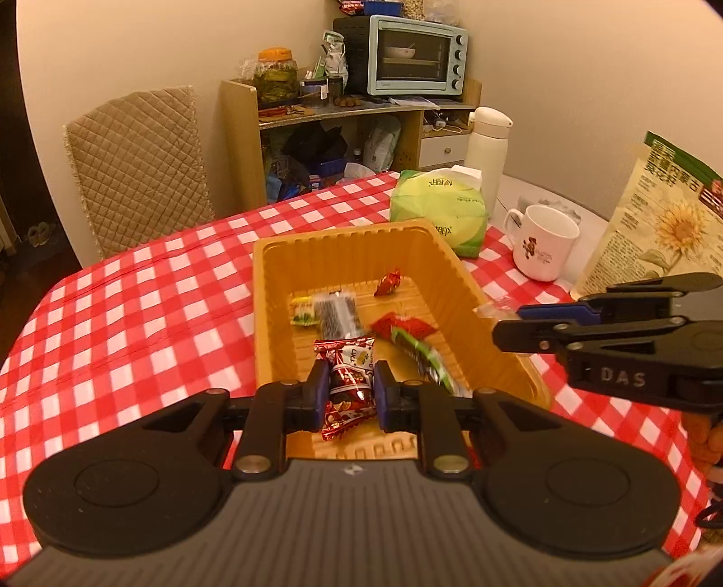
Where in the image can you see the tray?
(276, 316)

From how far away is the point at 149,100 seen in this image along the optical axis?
0.758m

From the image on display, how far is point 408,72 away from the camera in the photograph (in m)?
1.037

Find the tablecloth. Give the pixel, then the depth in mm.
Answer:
(136, 316), 358 mm

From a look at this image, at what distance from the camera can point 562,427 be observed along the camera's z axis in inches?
2.56

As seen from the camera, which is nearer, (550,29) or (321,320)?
(321,320)

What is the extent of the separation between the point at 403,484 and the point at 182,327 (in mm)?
361

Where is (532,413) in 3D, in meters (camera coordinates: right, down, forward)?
(0.048, 0.034, 0.076)

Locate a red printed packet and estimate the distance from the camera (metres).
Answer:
(348,384), 0.146 metres

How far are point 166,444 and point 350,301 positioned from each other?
30.7 cm

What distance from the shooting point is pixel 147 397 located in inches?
11.05

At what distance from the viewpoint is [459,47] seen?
1017mm

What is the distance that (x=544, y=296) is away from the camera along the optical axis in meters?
0.403

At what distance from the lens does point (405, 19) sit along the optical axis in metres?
0.859

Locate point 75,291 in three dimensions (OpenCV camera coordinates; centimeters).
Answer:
(-42.3, 1.0, 38.6)

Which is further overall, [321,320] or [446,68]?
[446,68]

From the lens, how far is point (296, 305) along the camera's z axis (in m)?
0.379

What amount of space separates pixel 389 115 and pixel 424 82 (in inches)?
7.47

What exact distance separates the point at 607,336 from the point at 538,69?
1.201 metres

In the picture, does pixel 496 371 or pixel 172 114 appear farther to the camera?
pixel 172 114
